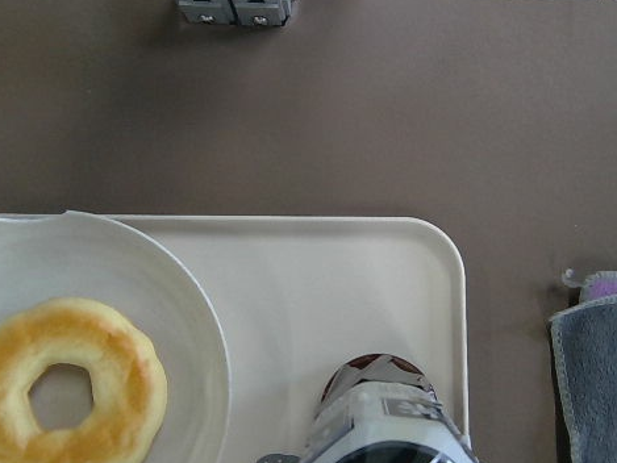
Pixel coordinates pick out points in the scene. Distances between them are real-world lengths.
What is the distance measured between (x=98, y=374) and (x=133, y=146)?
0.14 m

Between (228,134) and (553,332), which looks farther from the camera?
(228,134)

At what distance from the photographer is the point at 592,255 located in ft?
1.14

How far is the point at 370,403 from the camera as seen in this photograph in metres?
0.22

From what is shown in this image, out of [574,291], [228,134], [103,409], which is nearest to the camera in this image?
[103,409]

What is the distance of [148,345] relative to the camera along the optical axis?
0.33 meters

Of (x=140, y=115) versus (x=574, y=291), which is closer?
(x=574, y=291)

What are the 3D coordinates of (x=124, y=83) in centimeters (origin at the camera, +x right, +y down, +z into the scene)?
(-11.5, -9.2, 38.6)

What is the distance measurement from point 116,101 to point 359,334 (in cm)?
20.7

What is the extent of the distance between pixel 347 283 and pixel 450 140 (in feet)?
0.35

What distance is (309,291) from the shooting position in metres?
0.36

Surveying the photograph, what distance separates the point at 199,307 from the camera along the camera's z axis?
0.34m

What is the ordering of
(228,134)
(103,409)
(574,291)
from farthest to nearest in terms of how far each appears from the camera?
(228,134)
(574,291)
(103,409)

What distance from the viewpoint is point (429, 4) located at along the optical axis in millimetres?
379

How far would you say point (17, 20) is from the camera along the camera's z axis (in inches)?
15.68

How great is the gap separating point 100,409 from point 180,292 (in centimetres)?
7.2

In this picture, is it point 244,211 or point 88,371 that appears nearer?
point 88,371

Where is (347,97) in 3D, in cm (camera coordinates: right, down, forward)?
(2.4, -8.3, 37.4)

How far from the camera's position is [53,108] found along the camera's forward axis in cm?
38.7

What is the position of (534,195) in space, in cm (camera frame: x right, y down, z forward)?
(13.5, -2.2, 35.7)

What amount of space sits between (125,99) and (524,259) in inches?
10.30

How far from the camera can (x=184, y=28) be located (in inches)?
15.31
